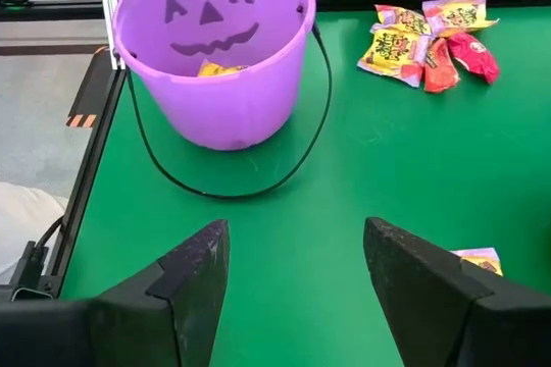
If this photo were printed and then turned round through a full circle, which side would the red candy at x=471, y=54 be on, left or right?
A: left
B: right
B
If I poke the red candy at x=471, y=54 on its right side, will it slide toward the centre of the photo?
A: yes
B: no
A
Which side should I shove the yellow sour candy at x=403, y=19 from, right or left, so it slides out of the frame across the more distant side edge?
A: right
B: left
A
